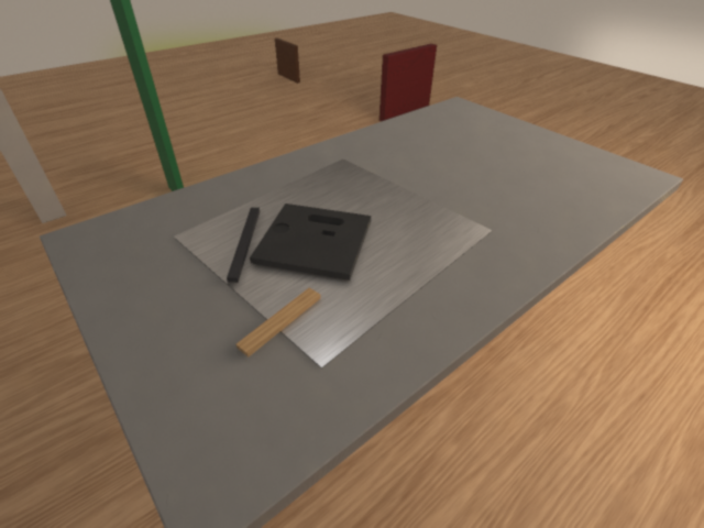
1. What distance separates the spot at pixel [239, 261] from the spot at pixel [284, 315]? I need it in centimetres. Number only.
13.2
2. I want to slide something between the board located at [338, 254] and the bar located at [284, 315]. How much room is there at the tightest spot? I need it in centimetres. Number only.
3.5
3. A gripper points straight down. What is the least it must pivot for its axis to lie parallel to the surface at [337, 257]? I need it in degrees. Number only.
90
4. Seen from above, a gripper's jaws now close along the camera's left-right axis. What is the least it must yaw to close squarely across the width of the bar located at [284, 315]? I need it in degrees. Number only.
39
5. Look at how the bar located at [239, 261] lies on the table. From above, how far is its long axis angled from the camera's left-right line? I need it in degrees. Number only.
89
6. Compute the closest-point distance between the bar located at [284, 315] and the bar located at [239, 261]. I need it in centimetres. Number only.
9.1
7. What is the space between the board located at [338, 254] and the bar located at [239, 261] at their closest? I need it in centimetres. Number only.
0.9
